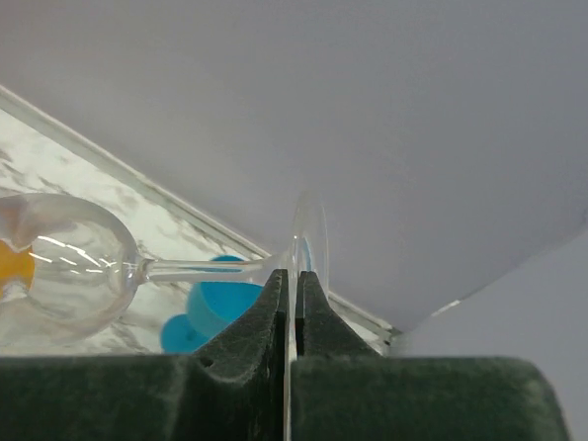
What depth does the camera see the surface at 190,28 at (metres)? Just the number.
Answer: 0.541
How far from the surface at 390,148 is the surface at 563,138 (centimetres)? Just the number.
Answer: 21.1
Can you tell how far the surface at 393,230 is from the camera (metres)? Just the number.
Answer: 0.677
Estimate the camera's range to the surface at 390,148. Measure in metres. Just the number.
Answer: 0.580
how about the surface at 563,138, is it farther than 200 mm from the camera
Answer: yes
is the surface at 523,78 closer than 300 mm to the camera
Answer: no
